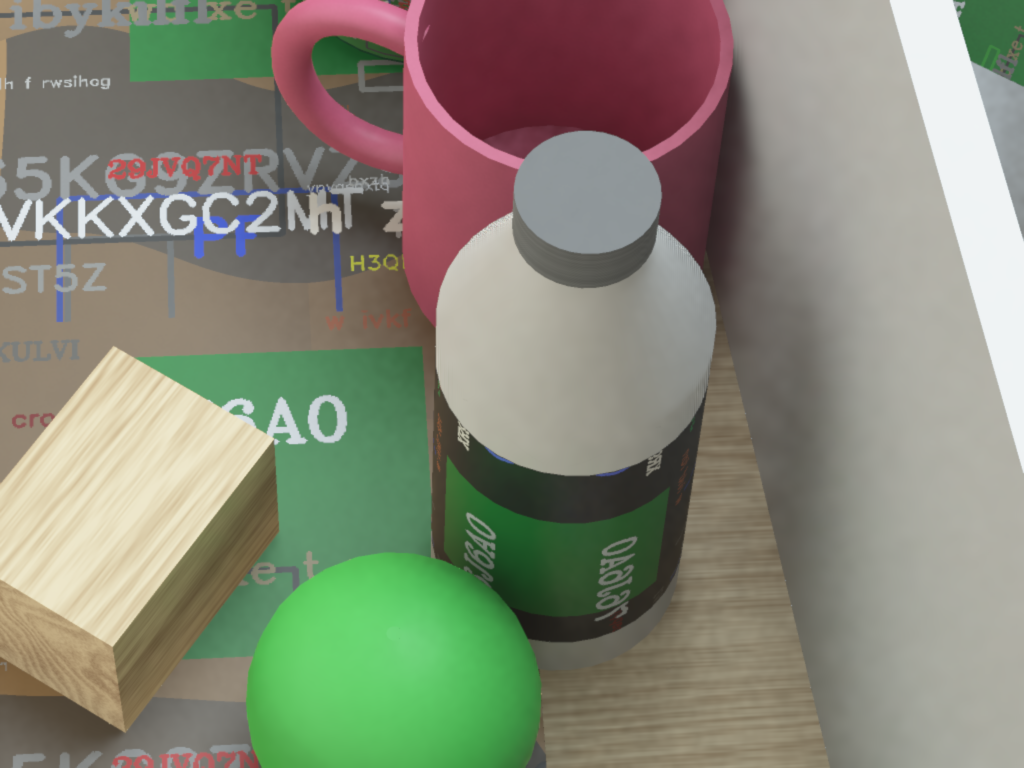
Operator: Distance from the ball located at (393, 672) to the block located at (128, 535)?
Robot: Roughly 7.8 cm in a straight line.
Operator: In three-dimensional space, how far apart are point (207, 455) and the bottle located at (572, 401)?
Robot: Approximately 11.3 cm.
Operator: How far is the ball located at (393, 672) from where the picture was taken?
Robot: 75.6 cm, roughly.
